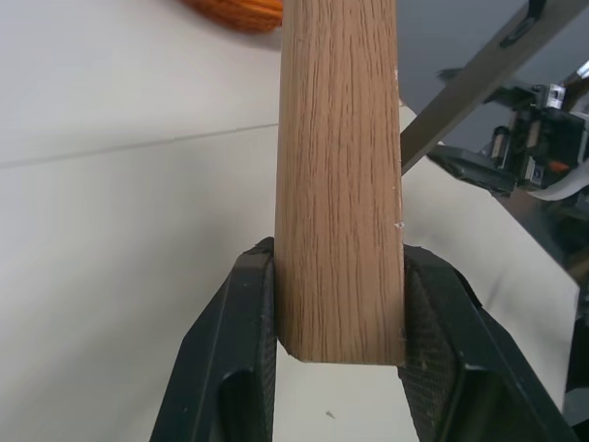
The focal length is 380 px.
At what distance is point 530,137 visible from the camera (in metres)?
0.236

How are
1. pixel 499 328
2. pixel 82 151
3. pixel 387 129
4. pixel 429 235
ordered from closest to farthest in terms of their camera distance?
pixel 499 328, pixel 387 129, pixel 82 151, pixel 429 235

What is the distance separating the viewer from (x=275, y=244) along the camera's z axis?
90mm

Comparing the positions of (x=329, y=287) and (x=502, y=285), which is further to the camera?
(x=502, y=285)

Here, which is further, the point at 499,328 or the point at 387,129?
the point at 387,129

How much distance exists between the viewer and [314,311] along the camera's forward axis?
0.267ft

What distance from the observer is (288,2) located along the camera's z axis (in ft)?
0.324

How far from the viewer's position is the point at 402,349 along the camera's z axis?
0.080 metres

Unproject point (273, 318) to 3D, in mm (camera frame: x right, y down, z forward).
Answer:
(-5, 21, 84)

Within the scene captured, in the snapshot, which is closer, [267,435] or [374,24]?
[267,435]

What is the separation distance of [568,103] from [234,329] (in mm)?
260

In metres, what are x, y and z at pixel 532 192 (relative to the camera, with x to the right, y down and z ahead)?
(0.154, -0.019, 0.243)

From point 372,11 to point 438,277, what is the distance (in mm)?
68

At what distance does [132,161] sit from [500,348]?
25.1cm

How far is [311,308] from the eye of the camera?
0.268 feet

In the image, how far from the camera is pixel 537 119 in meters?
0.236

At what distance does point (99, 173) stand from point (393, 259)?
0.712 ft

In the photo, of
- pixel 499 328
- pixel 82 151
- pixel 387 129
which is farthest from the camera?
pixel 82 151

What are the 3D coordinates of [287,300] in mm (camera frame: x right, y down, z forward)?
(-2, 18, 84)

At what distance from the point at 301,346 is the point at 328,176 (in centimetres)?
3.8

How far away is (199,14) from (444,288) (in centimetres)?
43.8

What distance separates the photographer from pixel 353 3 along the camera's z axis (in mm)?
96

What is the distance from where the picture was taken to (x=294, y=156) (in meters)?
0.089
